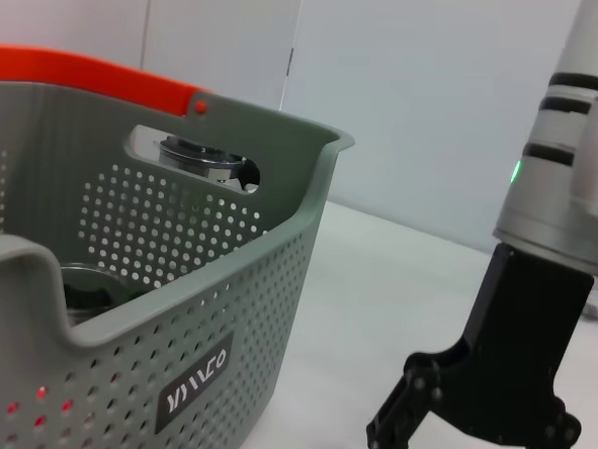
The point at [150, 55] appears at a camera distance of 0.623 meters.
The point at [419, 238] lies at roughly 0.875 meters from the camera.
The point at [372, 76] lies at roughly 0.897 meters from the camera.
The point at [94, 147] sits 0.465 meters from the camera.
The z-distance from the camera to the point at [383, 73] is 0.891 meters.
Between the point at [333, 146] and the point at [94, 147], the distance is 0.210 meters.
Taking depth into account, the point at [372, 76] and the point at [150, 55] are 0.378 meters apart.
